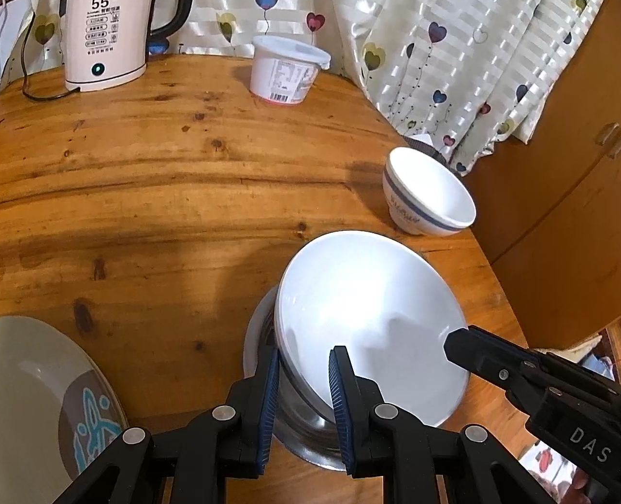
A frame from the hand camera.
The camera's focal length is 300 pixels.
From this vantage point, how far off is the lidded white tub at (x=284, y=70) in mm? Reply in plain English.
Approximately 355 millimeters.
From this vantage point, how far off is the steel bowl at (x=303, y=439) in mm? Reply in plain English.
Approximately 122 millimeters.
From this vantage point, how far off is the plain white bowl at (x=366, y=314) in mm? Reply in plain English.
Approximately 172 millimeters.
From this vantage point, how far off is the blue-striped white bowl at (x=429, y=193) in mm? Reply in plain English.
Approximately 326 millimeters.
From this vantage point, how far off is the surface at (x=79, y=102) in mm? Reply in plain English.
Approximately 283 millimeters.
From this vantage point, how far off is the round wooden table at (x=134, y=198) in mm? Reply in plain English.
Approximately 224 millimeters.
